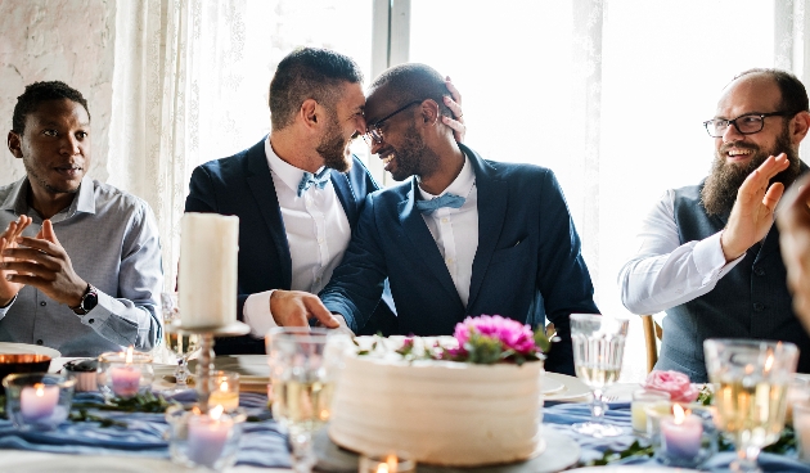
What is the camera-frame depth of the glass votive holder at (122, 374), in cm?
155.4
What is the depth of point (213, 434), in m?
1.031
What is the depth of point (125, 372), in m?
1.515
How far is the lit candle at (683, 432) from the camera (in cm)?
115.1
